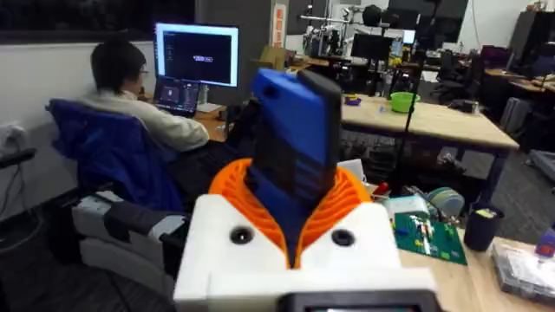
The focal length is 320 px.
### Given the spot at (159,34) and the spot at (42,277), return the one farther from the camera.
the spot at (159,34)

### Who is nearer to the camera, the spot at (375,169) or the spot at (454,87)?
the spot at (375,169)

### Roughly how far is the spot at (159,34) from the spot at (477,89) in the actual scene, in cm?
~541 cm

